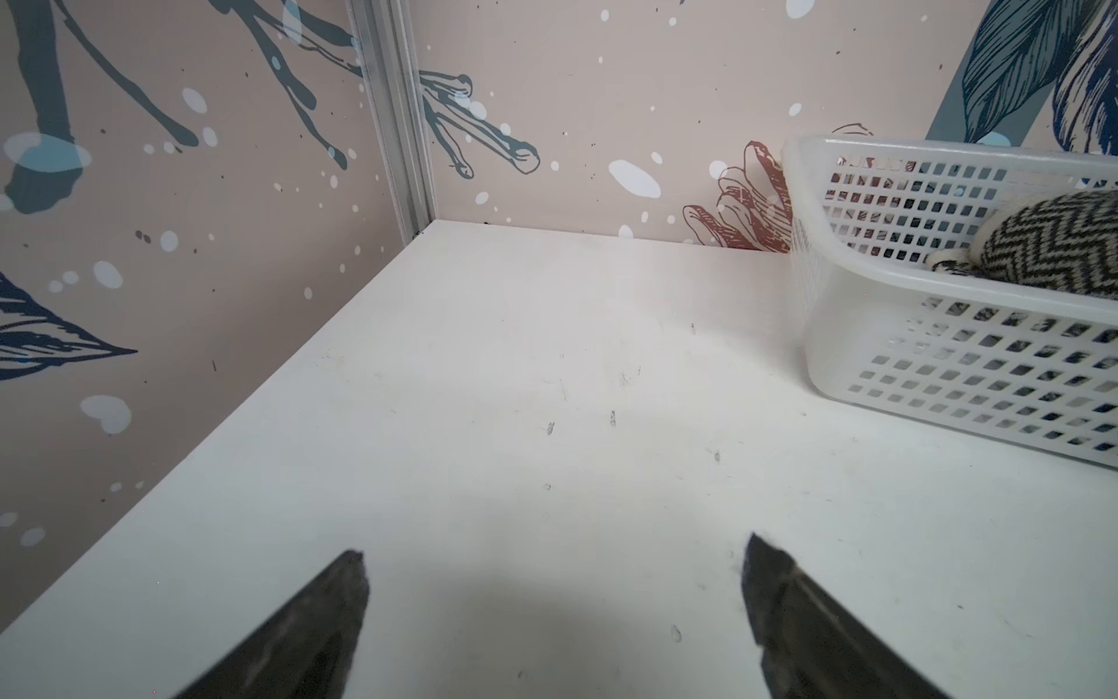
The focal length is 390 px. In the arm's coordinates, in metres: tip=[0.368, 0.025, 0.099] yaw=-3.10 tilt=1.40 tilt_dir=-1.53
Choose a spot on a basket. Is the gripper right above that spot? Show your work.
Basket: pixel (987, 357)
Spot straight below the gripper: (553, 685)
Gap right in the image ≈ 0.220 m
Gap up in the image ≈ 0.108 m
Image right, in the arm's axes = (cos(yaw), sin(yaw)) = (cos(-3.10), sin(-3.10)) = (-0.999, -0.042)
Image up, in the arm's axes = (-sin(yaw), cos(yaw)) = (0.042, -0.999)
Move = gap right · image right + gap up · image up = 0.220 · (-0.999, -0.042) + 0.108 · (0.042, -0.999) = (-0.215, -0.117) m
Goal = tip + move = (0.368, 0.025) + (-0.215, -0.117) = (0.153, -0.092) m
Distance to move = √((-0.215)² + (-0.117)²) = 0.245 m
Lined up (within 0.02 m)? 0.245 ≥ 0.02, so no
